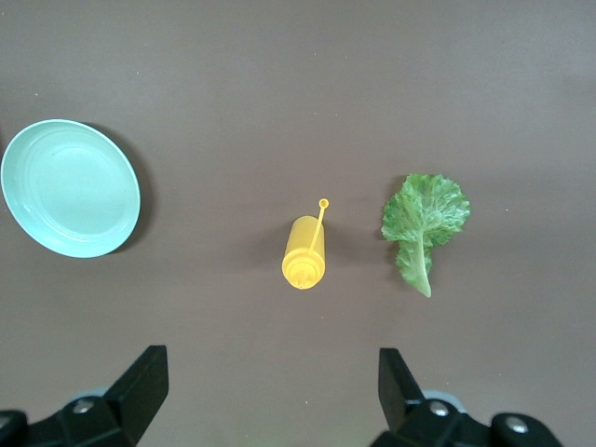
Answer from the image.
Q1. In this wrist-cam shot, should you move up or down to point straight at the lettuce at (424,219)?
(1) up
(2) down
A1. (1) up

Q2. Do we move right or left to line up with the lettuce at (424,219)?
(1) right
(2) left
A2. (1) right

Q3. What's the forward offset of the lettuce at (424,219) from the fingertips along the tool axis?
(1) 33.9 cm
(2) 72.5 cm
A3. (1) 33.9 cm

